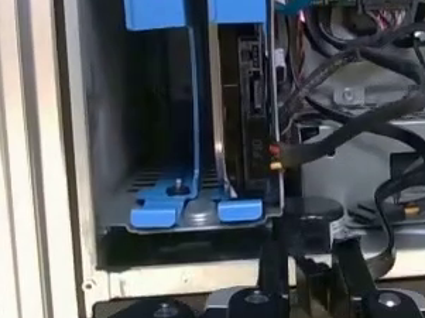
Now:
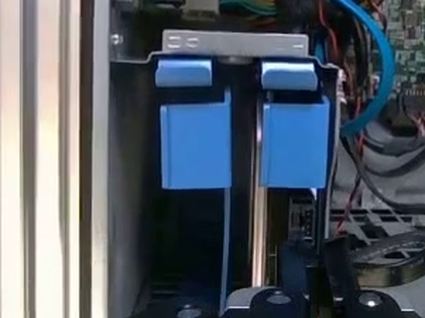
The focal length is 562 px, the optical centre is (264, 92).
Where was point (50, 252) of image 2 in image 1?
[53, 165]
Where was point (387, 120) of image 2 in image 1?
[352, 25]
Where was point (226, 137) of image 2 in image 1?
out of view
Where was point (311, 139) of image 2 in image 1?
out of view
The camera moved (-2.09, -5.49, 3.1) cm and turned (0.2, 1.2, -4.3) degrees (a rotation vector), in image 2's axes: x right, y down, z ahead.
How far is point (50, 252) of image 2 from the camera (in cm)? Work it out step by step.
In image 1: (53, 165)
Lens distortion: small
With the camera's turn undone = (53, 165) rotated by (-0.2, -1.2, 4.3) degrees = (34, 151)
Disparity in y = 151 − 252 = -101 px
Pixels from centre = 151 − 92 = 59 px
Depth = (focal length × move down − pixels from centre × move ahead) / disparity = (562 × (-5.49) − 59 × 3.1) / (-101) = (-3085.38 − 182.9) / (-101) = -3268.28 / (-101) = 32.4 cm
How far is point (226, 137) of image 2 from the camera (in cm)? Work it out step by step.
In image 1: out of view, so can't triangulate
Depth ≈ 17.1 cm
